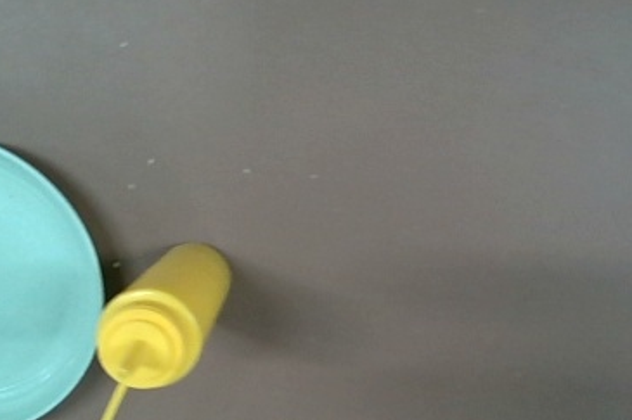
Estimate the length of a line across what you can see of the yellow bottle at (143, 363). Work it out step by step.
Real size ≈ 4.0 cm
Endpoints: (99, 326), (168, 384)
Size in the image = √((168 - 99)² + (384 - 326)²) = 90 px
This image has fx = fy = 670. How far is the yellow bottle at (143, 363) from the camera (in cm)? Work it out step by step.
Depth = focal length · real size / size in the image = 670 · 4.0 / 90 = 29.8 cm
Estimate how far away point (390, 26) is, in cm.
41.1
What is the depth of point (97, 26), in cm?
40.7
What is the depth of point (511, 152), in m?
0.429
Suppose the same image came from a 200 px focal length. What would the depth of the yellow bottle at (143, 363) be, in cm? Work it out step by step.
Depth = focal length · real size / size in the image = 200 · 4.0 / 90 = 8.9 cm
